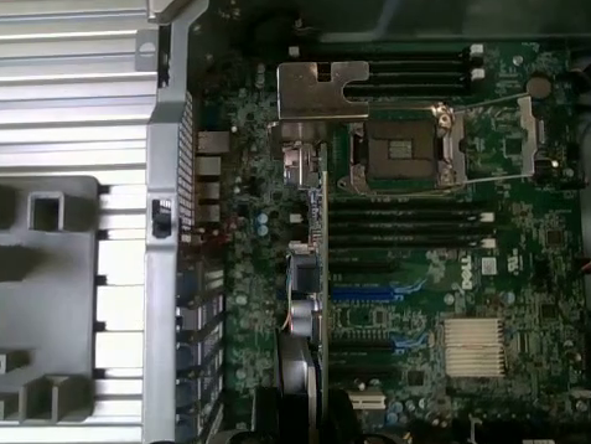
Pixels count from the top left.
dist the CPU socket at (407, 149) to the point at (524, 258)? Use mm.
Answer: Estimated: 129 mm.
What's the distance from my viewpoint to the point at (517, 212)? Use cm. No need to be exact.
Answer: 41 cm from the camera.
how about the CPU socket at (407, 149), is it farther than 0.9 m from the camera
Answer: no
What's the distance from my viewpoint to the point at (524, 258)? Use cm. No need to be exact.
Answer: 40 cm or so.
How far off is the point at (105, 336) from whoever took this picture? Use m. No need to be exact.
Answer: 0.41 m, roughly.
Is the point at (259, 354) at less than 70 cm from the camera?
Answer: yes
